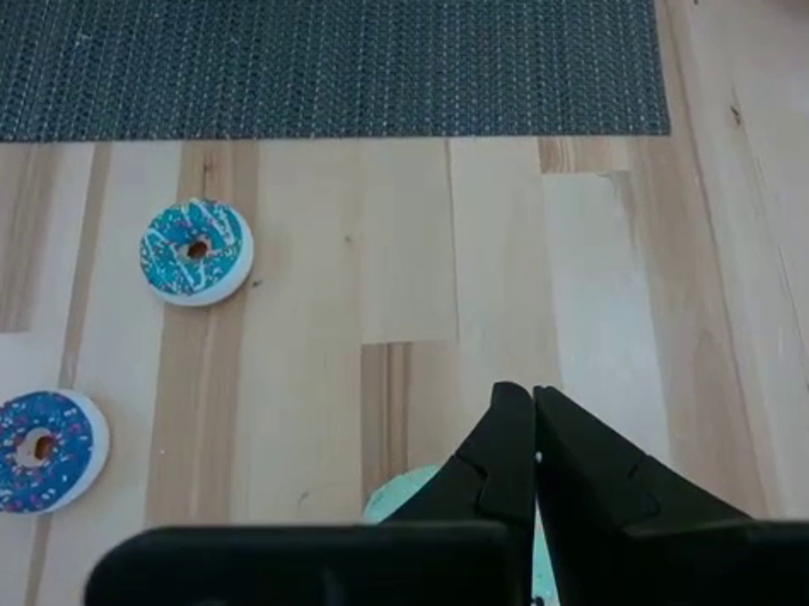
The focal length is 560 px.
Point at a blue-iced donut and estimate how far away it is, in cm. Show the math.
Location: (197, 239)
Edge pixels: (144, 270), (250, 235)
Span in pixels = √((250 - 144)² + (270 - 235)²) = 112 px
Physical span ≈ 4.6 cm
Distance from the camera = focal length · physical span / span in pixels = 560 · 4.6 / 112 = 23.0 cm
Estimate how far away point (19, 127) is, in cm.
27.5
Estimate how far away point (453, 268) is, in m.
0.255
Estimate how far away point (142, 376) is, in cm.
24.1
